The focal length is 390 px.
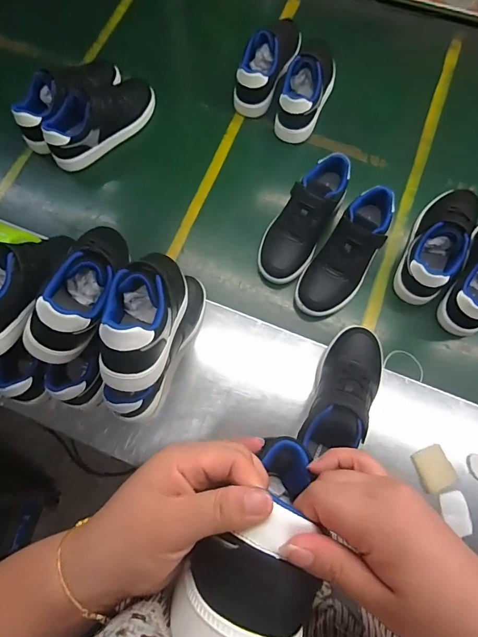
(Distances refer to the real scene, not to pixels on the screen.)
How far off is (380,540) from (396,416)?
412 millimetres

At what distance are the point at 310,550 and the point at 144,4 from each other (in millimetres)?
1252

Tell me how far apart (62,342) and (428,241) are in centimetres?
55.1

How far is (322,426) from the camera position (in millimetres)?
477

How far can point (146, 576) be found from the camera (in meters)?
0.20

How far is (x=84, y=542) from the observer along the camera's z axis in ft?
0.69

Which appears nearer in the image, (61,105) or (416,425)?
(416,425)

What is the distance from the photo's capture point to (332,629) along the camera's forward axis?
23.5 cm

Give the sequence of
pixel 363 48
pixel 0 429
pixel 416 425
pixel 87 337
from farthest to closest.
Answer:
pixel 0 429, pixel 363 48, pixel 416 425, pixel 87 337

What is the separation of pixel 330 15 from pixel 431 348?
72.6 centimetres

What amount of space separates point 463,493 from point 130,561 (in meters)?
0.50

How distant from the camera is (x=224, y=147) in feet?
2.42

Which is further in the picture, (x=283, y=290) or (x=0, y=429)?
(x=0, y=429)

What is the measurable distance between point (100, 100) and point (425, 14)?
0.73 m

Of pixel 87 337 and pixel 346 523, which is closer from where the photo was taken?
pixel 346 523

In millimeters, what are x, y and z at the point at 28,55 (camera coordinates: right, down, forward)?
(-484, -606, 905)

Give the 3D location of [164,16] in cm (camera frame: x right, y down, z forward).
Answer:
(-19.5, -78.7, 102.4)

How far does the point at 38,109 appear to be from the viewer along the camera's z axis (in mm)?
702

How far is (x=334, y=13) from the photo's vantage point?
2.736 feet

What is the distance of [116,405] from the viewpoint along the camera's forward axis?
49.2 centimetres

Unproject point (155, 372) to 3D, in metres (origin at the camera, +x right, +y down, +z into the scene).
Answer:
(-0.097, 0.063, 0.458)

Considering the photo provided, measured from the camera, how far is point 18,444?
4.409 feet

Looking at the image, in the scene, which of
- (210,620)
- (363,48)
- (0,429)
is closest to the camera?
(210,620)
